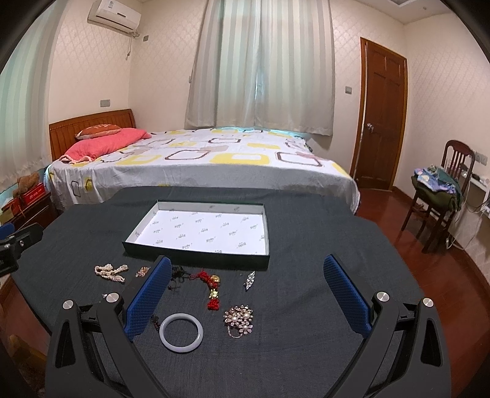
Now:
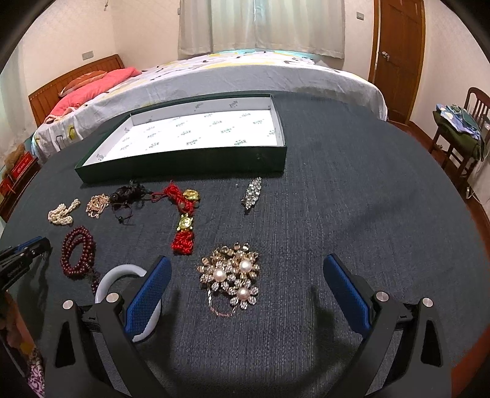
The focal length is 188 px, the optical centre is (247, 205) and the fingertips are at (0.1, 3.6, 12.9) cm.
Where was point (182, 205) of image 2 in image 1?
[211, 284]
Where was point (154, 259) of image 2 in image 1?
[197, 311]
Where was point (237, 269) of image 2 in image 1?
[242, 317]
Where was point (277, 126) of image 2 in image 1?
[266, 233]
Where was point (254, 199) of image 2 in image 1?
[250, 284]
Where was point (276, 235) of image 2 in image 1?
[261, 302]
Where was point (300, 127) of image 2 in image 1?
[281, 229]
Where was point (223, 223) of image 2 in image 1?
[234, 295]
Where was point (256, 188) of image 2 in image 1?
[251, 277]
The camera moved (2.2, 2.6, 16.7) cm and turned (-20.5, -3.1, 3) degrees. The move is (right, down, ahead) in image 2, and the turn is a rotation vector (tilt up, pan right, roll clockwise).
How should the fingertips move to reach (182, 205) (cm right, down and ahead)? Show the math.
In image 1: (211, 284)
Lens distortion: small
With the camera's turn undone = (211, 284) rotated by (20.5, 3.1, -3) degrees = (226, 214)
Parallax in x = 226 - 182 = 44 px
Pixels from centre = 226 - 247 = -21 px
Depth = (focal length × move right - pixels from centre × move ahead) / parallax = (188 × 2.2 - (-21) × 16.7) / 44 = (413.6 - (-350.7)) / 44 = 764.3 / 44 = 17.4 cm
Right of the camera ≈ -6.3 cm
Down from the camera ≈ 0.0 cm
Offset = (right, down, depth) - fingertips = (-6.3, 0.0, 17.4) - (0.1, 3.6, 12.9) = (-6.4, -3.6, 4.5) cm
Would the fingertips close on that exact spot? no
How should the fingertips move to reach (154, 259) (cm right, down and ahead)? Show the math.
In image 1: (197, 311)
Lens distortion: large, but it mostly cancels out here
With the camera's turn undone = (197, 311) rotated by (20.5, 3.1, -3) degrees = (216, 236)
Parallax in x = 216 - 154 = 62 px
Pixels from centre = 216 - 247 = -31 px
Depth = (focal length × move right - pixels from centre × move ahead) / parallax = (188 × 2.2 - (-31) × 16.7) / 62 = (413.6 - (-517.7)) / 62 = 931.3 / 62 = 15.0 cm
Right of the camera ≈ -8.4 cm
Down from the camera ≈ 4.9 cm
Offset = (right, down, depth) - fingertips = (-8.4, 4.9, 15.0) - (0.1, 3.6, 12.9) = (-8.5, 1.3, 2.1) cm
Would the fingertips close on that exact spot? no
